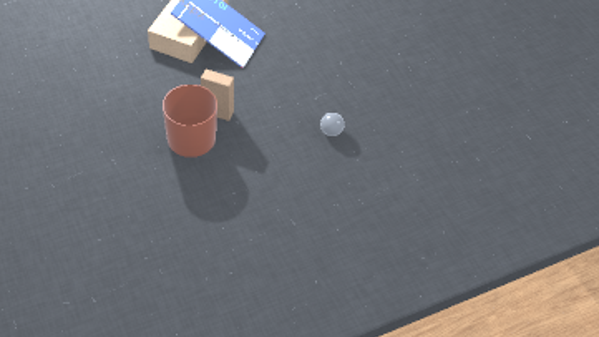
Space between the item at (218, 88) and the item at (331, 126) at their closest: 12 cm
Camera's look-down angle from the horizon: 53°
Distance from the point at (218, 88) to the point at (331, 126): 15 cm
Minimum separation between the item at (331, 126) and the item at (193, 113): 14 cm
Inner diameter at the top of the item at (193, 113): 7 cm
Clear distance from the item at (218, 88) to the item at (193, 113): 1 cm
